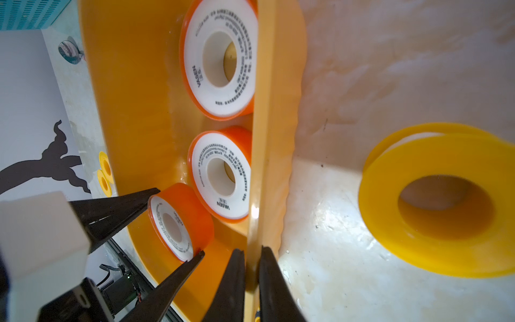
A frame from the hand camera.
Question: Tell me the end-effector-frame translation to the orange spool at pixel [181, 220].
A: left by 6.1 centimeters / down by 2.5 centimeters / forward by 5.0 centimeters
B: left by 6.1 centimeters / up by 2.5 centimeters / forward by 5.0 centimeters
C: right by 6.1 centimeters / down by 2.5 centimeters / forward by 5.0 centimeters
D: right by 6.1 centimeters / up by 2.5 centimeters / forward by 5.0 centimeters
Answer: A

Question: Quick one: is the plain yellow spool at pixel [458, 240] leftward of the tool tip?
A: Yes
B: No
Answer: B

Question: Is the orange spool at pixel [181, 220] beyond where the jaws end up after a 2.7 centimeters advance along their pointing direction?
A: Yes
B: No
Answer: A

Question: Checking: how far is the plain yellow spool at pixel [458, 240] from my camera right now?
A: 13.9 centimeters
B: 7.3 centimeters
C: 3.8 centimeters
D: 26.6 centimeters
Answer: B

